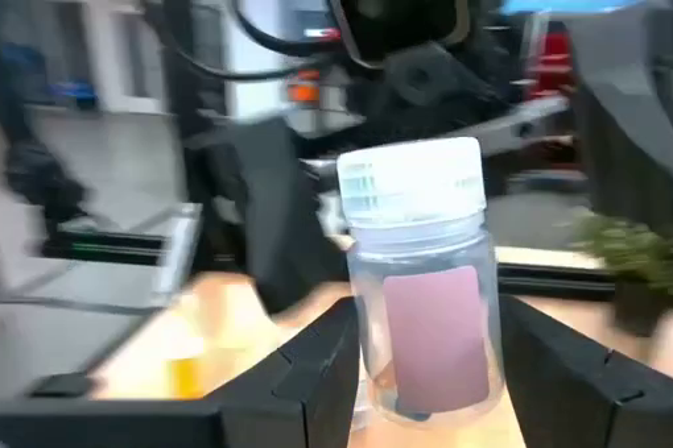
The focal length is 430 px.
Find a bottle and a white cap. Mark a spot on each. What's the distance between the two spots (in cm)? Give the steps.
Bottle: pixel (422, 264), depth ≈ 9.0 cm
White cap: pixel (411, 183), depth ≈ 8.7 cm
Difference across the image ≈ 1.7 cm
Depth difference = 9.0 - 8.7 = 0.3 cm
Distance = √(difference across the image² + depth difference²) = √(1.7² + 0.3²) = 1.7 cm
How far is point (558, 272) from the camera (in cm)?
64.9
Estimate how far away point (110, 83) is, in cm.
450.6
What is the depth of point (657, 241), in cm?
44.7
